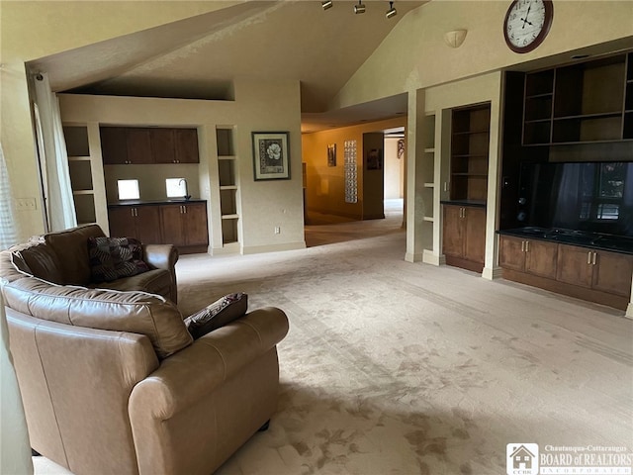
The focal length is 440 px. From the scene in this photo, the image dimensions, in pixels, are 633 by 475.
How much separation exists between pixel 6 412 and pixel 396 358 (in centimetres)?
242

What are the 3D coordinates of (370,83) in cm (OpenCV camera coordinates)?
(85, -243, 688)

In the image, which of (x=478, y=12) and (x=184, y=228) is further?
(x=184, y=228)

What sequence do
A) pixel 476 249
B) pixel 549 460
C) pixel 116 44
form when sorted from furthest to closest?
pixel 476 249, pixel 116 44, pixel 549 460

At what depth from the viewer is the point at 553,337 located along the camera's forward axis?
3537 millimetres

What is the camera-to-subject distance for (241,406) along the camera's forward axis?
6.99ft

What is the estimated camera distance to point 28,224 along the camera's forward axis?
4.20 m

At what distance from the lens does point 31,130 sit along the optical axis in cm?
403

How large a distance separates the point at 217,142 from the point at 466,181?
4.10m

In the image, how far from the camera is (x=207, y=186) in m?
7.17

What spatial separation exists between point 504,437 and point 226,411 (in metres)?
1.46

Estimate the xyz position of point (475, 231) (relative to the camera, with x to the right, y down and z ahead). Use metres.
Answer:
(2.05, -0.08, 5.63)

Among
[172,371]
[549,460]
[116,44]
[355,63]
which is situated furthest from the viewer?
[355,63]

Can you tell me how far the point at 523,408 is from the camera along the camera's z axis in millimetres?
2574

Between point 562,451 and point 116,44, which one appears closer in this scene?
point 562,451

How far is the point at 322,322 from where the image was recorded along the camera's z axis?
4012mm

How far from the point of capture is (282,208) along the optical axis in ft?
24.5

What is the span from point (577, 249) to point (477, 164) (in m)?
2.06

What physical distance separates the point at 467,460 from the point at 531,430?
19.1 inches

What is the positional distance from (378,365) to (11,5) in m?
4.10

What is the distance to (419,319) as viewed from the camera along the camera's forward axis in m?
4.04

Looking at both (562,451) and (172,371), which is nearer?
(172,371)

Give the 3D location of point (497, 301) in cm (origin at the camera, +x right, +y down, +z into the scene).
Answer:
(186, 66, 449)
